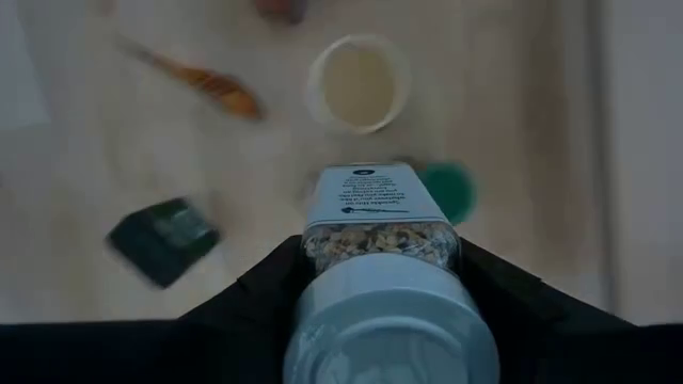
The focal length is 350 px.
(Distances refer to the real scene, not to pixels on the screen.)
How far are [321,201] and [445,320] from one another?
0.167ft

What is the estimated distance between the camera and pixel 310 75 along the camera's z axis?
31.5cm

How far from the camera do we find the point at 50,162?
32.2 centimetres

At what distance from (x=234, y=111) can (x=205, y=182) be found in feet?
0.246

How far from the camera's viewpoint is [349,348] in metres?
0.062

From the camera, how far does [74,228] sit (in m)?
0.330

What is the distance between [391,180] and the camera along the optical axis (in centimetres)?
11.9

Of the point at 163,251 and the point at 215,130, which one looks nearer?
the point at 163,251

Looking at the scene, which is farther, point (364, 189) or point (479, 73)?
point (479, 73)

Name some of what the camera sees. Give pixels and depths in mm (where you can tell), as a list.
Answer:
- clear spice jar (381, 218)
- cap (391, 333): 61 mm
- green-capped jar (448, 192): 219 mm

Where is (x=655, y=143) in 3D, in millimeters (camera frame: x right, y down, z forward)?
(296, -48, 328)

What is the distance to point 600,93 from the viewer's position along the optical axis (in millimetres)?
321

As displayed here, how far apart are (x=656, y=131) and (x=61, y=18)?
0.559m

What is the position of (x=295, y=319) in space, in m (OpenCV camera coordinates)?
(-0.010, 0.025, 0.070)

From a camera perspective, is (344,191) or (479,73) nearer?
(344,191)

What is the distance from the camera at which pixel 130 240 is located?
24.7 centimetres

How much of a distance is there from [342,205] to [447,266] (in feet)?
0.106

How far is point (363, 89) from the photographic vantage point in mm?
210
